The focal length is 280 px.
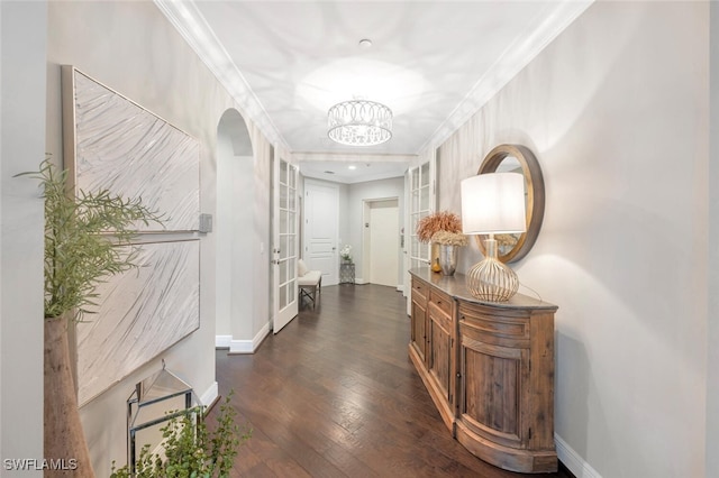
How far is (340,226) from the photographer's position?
698cm

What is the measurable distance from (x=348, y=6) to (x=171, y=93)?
1136mm

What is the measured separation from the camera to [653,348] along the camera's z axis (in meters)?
1.16

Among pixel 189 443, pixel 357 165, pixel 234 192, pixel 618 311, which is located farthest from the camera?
pixel 357 165

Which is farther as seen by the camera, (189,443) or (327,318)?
(327,318)

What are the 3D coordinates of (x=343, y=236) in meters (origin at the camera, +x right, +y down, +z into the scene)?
(-0.41, -0.07, 7.07)

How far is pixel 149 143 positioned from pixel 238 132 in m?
1.54

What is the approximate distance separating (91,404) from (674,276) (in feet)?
7.68

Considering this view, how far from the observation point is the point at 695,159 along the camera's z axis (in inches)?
40.6

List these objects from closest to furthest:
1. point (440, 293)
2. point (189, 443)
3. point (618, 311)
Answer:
point (189, 443)
point (618, 311)
point (440, 293)

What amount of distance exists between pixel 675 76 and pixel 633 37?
306 millimetres

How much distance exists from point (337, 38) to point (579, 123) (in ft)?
5.05

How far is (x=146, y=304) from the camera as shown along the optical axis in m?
1.40

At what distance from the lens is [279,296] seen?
3545mm

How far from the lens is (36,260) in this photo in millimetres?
644

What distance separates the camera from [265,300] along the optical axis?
3.47 m

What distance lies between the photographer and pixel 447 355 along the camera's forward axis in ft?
6.52

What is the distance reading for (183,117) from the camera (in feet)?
5.76

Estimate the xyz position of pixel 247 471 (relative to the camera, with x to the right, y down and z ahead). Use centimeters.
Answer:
(-60, 126, 152)

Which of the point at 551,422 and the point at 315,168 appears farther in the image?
the point at 315,168

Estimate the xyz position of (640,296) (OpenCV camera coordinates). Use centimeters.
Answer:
(121, 25, 121)

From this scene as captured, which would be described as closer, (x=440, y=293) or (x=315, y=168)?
(x=440, y=293)

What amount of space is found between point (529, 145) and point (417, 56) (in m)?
1.01
